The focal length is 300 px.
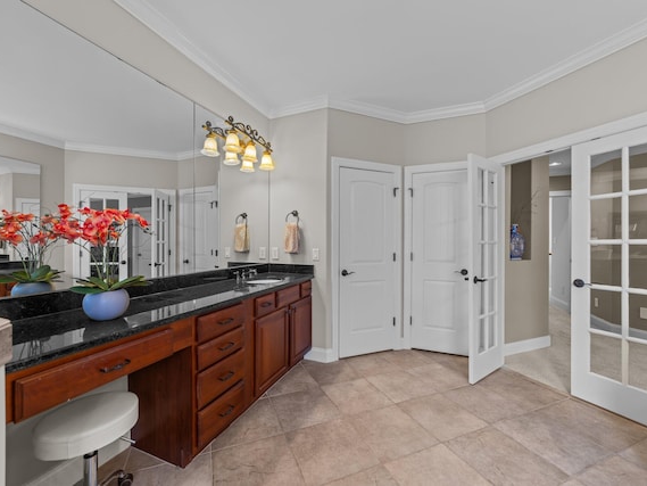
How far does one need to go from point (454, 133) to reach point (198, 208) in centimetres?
276

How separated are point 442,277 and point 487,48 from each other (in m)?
2.12

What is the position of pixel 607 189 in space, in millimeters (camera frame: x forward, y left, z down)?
(2372, -2135, -403)

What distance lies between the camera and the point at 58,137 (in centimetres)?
154

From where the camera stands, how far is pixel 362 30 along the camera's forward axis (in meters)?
2.16

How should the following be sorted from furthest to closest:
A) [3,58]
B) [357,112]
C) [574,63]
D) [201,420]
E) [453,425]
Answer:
[357,112], [574,63], [453,425], [201,420], [3,58]

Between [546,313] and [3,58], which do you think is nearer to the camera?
[3,58]

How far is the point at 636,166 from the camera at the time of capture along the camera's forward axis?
7.32 ft

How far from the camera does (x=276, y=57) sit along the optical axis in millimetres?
2440

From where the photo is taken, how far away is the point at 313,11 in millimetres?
1964

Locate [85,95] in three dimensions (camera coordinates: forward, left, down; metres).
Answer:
(1.65, 1.34, -0.83)

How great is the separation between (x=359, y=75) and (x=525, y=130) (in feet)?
5.36

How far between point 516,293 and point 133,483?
3675mm

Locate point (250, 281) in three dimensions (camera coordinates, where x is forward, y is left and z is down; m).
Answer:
(2.74, 0.67, 0.35)

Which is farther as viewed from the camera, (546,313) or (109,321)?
(546,313)

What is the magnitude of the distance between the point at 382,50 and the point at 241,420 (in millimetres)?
2940

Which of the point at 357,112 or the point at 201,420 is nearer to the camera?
the point at 201,420

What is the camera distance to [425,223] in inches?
135

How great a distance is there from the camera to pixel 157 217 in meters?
2.07

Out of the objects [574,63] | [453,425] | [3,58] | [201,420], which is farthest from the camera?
[574,63]

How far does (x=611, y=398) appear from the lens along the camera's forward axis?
233 cm

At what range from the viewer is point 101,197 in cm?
173

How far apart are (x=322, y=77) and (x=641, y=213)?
2637 mm
